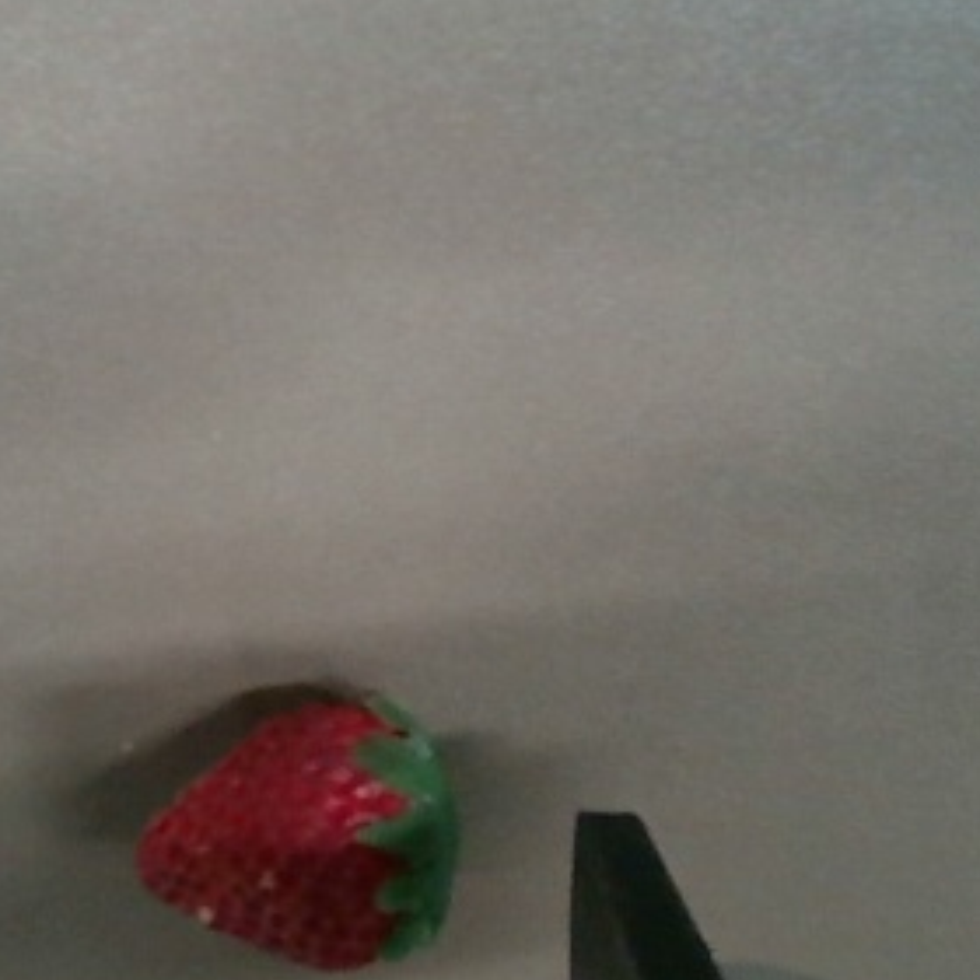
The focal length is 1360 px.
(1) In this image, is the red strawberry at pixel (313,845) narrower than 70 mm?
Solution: yep
